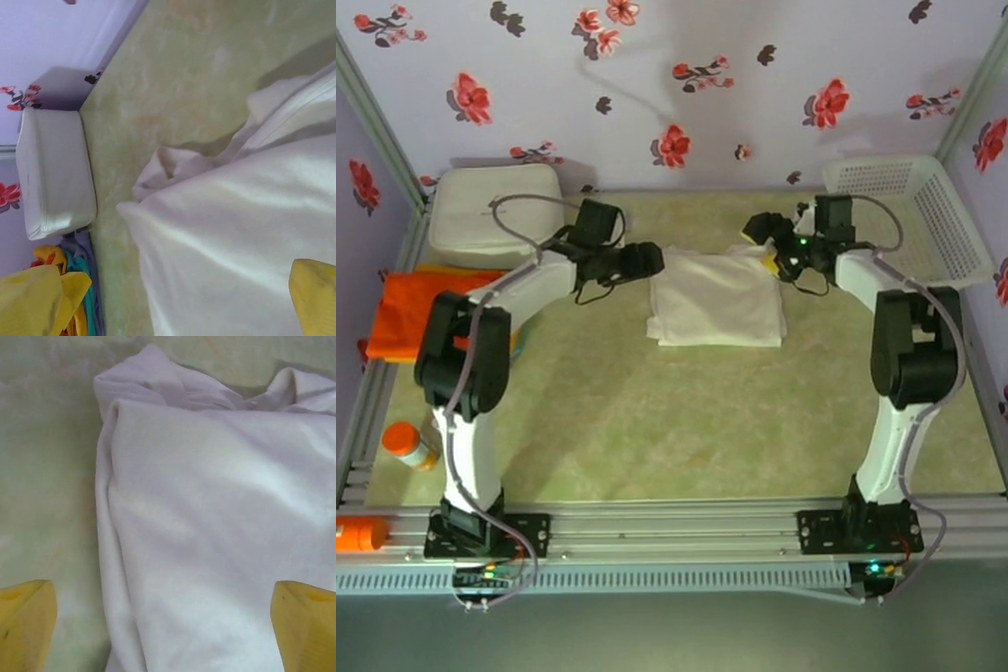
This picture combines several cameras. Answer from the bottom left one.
Where is the shirt at (241, 526) left-right relative to the gripper fingers, and how far, in centimeters? A rough figure will do. Don't use digits.
Answer: right by five centimetres
What depth would a depth sensor at the camera report for the shirt at (241, 526), in centimeters? A rough figure will do. Don't use digits.
Answer: nineteen centimetres
